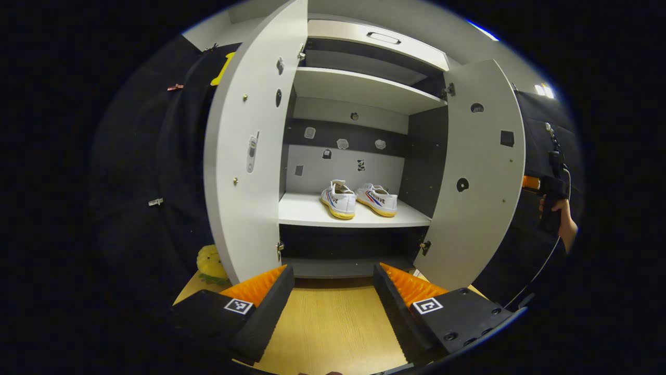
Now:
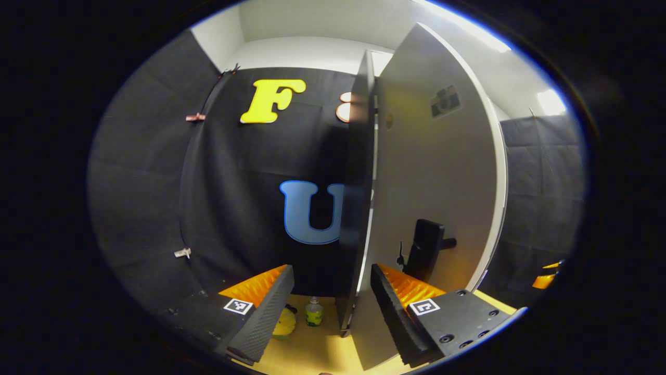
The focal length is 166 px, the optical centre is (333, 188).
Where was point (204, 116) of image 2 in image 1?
[182, 86]
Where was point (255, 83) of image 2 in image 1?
[227, 55]
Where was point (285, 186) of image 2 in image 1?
hidden
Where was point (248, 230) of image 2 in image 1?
hidden
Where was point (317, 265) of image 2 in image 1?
hidden
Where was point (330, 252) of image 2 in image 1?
hidden
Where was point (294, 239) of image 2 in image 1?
hidden
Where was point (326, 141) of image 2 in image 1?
hidden
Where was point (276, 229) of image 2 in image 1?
hidden
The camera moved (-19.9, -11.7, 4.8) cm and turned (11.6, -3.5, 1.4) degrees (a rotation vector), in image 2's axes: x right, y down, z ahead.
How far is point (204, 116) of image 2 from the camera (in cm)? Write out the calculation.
In image 1: (182, 86)
Lens distortion: too large to triangulate
Depth: about 57.5 cm
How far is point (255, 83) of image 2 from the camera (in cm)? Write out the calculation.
In image 1: (227, 55)
Lens distortion: too large to triangulate
Depth: about 64.2 cm
